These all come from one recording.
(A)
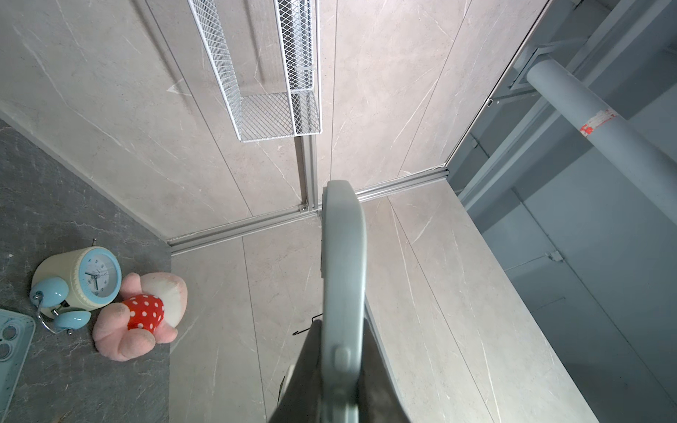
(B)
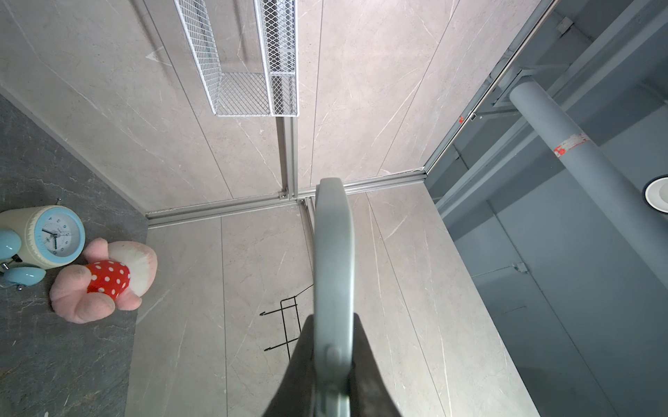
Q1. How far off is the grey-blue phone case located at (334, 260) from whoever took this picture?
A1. 65 mm

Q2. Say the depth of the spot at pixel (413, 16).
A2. 425 mm

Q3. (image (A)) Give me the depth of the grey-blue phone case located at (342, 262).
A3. 65 mm

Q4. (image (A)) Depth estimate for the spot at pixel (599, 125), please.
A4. 1340 mm

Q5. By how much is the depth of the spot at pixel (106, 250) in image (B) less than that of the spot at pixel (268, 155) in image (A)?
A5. 150 mm

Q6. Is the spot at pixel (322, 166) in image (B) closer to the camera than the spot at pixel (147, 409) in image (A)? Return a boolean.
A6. False

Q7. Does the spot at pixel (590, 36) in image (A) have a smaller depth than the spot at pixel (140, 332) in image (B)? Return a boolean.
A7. False

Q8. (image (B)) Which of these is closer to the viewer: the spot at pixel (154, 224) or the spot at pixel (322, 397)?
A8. The spot at pixel (322, 397)

